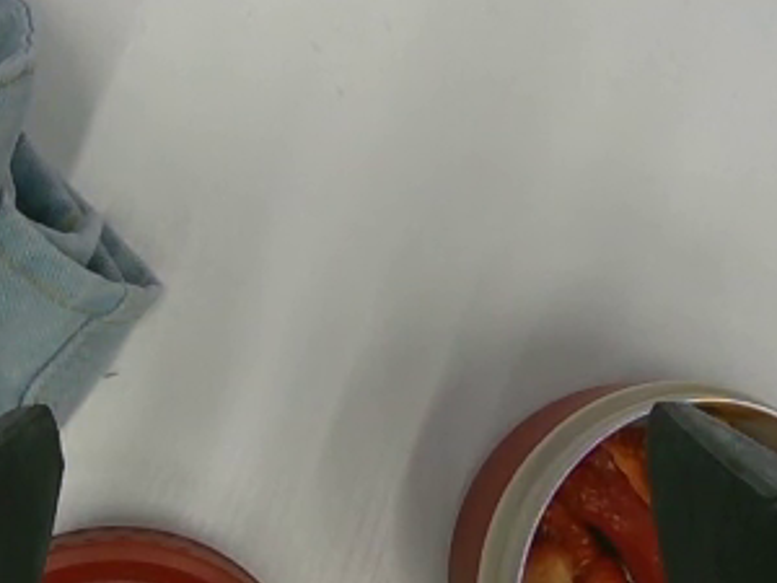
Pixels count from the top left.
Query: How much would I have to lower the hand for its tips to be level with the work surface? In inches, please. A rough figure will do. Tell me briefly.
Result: The tips are 6 in up.
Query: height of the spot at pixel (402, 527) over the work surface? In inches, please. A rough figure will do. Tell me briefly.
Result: It's 0 in up.
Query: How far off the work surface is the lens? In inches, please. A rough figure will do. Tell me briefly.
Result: The camera is at 12 in.
